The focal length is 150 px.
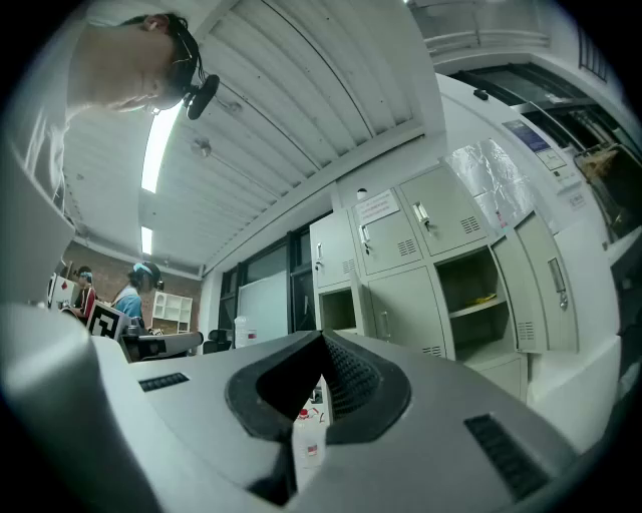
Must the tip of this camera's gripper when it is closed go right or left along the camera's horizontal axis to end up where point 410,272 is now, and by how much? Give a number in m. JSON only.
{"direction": "right", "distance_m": 0.378}

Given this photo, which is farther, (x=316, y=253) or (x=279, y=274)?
(x=279, y=274)

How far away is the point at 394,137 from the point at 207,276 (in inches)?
201.94

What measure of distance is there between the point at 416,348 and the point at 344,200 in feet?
4.577

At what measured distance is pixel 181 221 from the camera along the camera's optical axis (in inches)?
83.16

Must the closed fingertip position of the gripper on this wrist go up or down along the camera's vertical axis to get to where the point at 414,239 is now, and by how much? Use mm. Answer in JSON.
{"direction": "up", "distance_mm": 125}

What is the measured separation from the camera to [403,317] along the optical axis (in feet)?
1.784

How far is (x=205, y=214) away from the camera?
6.911 ft

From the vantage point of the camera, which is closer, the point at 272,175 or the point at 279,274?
the point at 272,175

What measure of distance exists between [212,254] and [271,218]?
2.374 metres

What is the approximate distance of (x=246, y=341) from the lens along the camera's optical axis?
1.531 meters

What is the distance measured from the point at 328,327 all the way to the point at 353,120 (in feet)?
5.938

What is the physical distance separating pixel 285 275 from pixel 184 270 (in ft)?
11.879

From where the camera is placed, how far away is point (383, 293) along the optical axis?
623mm

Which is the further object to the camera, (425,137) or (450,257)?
(425,137)

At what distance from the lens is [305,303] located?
1925mm

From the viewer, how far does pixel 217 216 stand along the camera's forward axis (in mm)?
2203

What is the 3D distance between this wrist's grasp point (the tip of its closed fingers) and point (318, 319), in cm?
73.0

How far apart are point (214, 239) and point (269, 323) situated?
2081mm

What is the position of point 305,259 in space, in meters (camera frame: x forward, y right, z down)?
(2.200, -0.234, 0.039)

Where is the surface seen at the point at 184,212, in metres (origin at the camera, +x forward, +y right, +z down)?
(1.950, -2.262, -0.717)

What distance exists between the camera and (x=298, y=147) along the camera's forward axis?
1430 millimetres

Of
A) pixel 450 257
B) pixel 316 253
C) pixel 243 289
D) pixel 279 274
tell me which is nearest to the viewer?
pixel 450 257

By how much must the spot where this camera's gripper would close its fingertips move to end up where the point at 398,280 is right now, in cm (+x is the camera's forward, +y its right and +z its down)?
(49.4, 33.4, 4.8)

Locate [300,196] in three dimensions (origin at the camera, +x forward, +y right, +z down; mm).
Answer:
(1852, -268, -758)

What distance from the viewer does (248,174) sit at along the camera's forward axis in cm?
164.0

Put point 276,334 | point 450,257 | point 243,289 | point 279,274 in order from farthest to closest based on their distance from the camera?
point 243,289, point 279,274, point 276,334, point 450,257
